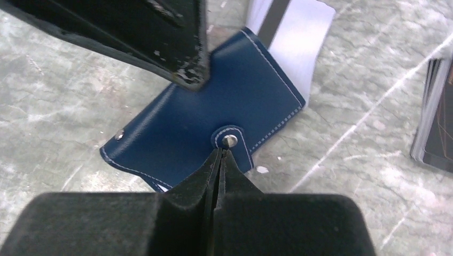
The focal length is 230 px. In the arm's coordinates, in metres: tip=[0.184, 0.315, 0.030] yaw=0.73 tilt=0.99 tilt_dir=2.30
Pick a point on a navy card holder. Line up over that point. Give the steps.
Navy card holder: pixel (247, 101)
Where the gripper would land: (222, 155)
Gap right in the picture ≈ 0.016 m
Gap up in the picture ≈ 0.031 m
Picture right, in the arm's axes = (cos(yaw), sin(yaw)) = (cos(0.73), sin(0.73)) = (0.745, 0.667)
Picture up, in the arm's axes = (-sin(yaw), cos(yaw)) = (-0.667, 0.745)
Move = gap right × picture right + gap up × picture up = 0.016 × (0.745, 0.667) + 0.031 × (-0.667, 0.745) = (-0.009, 0.034) m
Target = tip + move = (0.184, 0.315) + (-0.009, 0.034) = (0.175, 0.349) m
Distance to move = √((-0.009)² + 0.034²) = 0.035 m
Already lined up (within 0.02 m)? 0.035 ≥ 0.02, so no
